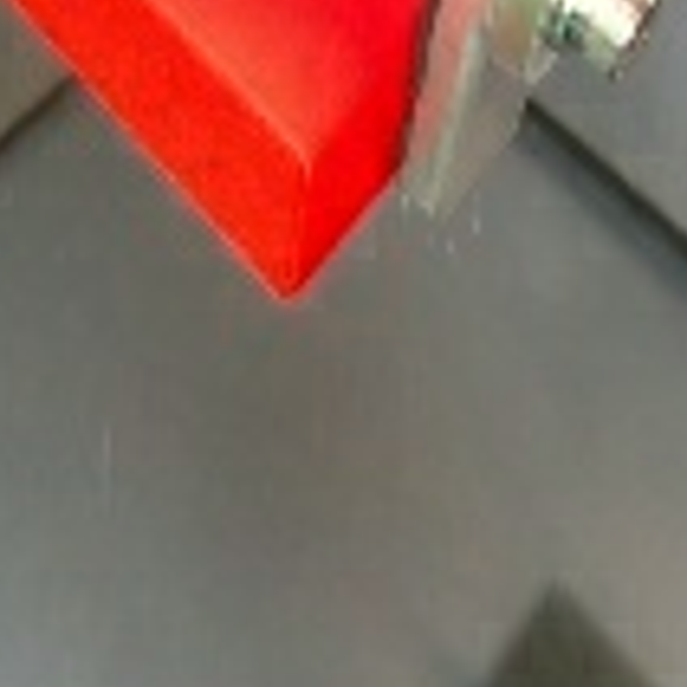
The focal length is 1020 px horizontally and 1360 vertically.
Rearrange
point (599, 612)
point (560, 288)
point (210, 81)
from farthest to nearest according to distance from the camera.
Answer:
point (560, 288) > point (599, 612) > point (210, 81)

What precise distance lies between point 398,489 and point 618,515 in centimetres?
6.7

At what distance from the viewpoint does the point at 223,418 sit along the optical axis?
0.322 metres

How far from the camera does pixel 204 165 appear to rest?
0.439 ft

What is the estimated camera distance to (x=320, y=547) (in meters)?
0.312

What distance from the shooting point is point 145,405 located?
320 millimetres

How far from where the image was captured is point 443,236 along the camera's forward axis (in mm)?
357

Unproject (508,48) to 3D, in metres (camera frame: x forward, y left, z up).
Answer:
(0.115, -0.018, 0.025)

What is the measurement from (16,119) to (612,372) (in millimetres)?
210

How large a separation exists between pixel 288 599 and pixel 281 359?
0.058 m

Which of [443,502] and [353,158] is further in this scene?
[443,502]

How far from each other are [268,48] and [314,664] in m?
0.200

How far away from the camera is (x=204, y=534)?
1.010 feet

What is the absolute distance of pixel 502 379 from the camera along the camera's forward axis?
1.118 feet

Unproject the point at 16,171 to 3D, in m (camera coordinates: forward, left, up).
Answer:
(0.342, 0.114, 0.045)

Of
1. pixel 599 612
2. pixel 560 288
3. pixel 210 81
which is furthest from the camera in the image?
pixel 560 288

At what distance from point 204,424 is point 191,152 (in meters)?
0.190

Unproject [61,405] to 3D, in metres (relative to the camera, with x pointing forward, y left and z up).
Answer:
(0.315, 0.089, -0.015)

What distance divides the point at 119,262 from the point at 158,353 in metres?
0.029

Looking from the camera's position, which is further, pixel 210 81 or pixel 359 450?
pixel 359 450

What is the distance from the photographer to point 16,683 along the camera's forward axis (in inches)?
11.21

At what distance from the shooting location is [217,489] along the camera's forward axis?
0.313m
